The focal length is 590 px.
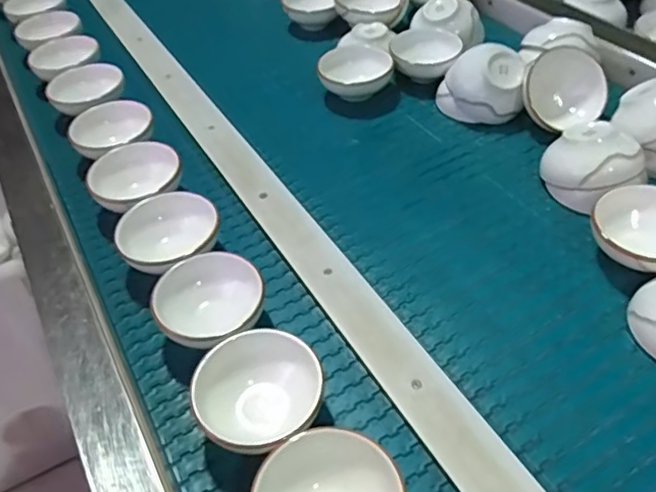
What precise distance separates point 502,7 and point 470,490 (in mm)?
822

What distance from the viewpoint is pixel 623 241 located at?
2.030 ft

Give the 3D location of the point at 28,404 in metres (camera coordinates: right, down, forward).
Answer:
(-0.563, 0.298, 1.100)

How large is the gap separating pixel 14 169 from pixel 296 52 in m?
0.479

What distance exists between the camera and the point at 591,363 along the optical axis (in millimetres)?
539

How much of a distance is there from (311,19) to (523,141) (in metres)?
0.459

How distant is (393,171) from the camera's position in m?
0.739

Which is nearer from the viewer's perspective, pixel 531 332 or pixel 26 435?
pixel 531 332

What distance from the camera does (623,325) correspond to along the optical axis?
0.564m

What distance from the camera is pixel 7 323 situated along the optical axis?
954 millimetres

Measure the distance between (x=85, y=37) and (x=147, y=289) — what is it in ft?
1.840

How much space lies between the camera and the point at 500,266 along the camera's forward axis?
626 mm

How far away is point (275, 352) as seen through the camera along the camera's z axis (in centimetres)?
52.2

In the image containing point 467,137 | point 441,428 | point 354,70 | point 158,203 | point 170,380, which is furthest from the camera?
point 354,70

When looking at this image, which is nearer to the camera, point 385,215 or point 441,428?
point 441,428

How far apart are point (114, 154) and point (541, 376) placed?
549 millimetres

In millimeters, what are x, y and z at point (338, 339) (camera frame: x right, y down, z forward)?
(10, 91, 575)

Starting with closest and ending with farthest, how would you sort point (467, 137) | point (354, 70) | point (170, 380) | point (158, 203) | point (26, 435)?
point (170, 380) → point (158, 203) → point (467, 137) → point (354, 70) → point (26, 435)

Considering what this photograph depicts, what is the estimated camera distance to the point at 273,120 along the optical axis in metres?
0.848

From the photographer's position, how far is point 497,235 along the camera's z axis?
0.657 meters

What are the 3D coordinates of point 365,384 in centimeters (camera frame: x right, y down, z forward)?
(3.5, 12.7, 54.2)

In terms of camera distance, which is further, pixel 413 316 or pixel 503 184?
pixel 503 184

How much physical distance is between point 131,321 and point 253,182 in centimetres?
23.6
